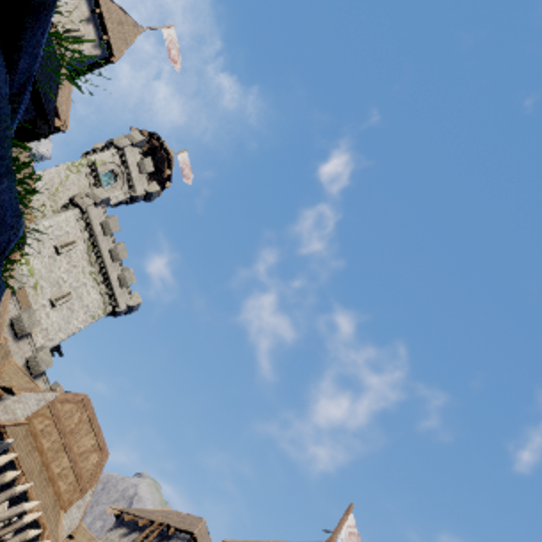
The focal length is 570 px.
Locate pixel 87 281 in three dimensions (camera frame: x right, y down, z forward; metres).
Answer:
(-16.24, 1.00, 48.36)

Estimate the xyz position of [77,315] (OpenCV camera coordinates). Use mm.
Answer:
(-16826, 3896, 46977)

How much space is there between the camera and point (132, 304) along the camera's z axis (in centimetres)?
5178

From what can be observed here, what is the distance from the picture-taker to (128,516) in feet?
113

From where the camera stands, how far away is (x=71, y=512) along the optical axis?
21.1 metres

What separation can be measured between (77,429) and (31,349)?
55.7ft

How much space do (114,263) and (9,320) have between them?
1638cm

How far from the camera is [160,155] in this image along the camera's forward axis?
6507cm

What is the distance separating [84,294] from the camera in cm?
4788

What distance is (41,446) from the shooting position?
20.1 metres

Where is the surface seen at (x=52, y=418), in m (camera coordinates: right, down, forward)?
(-8.58, 5.83, 20.75)

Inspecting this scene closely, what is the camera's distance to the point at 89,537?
26.1 metres

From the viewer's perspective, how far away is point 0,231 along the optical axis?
13.2 ft

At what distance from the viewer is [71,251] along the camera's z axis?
47012 mm
